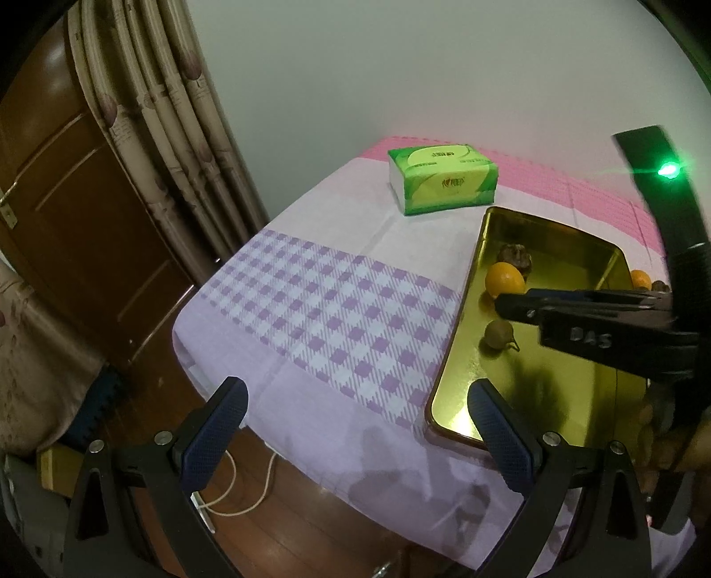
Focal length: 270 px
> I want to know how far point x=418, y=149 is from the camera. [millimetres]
Roughly 356 millimetres from the viewpoint.
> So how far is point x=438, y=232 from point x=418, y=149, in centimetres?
Approximately 14.1 centimetres.
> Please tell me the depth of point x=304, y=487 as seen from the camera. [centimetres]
Roughly 61.0 centimetres from the viewpoint.
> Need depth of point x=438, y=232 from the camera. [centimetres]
It's about 32.8 centimetres away.
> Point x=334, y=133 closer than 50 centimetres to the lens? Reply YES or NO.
NO
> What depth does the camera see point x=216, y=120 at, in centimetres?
About 80.3 centimetres from the camera.
